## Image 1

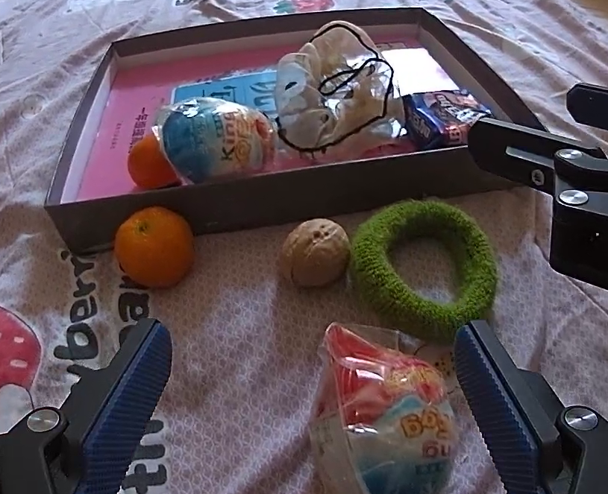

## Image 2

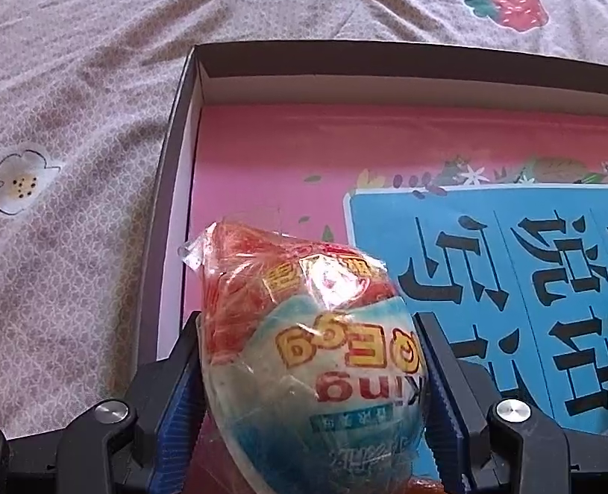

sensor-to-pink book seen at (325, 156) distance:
18.2 centimetres
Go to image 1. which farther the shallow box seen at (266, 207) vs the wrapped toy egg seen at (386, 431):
the shallow box
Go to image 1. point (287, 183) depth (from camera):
23.9 centimetres
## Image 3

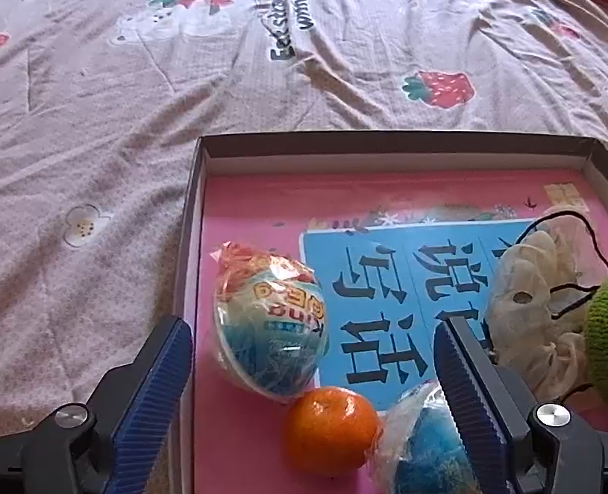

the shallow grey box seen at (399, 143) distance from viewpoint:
29.9 centimetres
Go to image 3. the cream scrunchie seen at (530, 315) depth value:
19.2 centimetres
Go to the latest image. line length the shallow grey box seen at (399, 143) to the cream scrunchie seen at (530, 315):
15.3 centimetres
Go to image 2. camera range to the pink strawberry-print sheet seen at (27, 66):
19.9 centimetres
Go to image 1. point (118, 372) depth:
9.2 centimetres
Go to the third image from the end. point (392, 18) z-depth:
39.8 centimetres
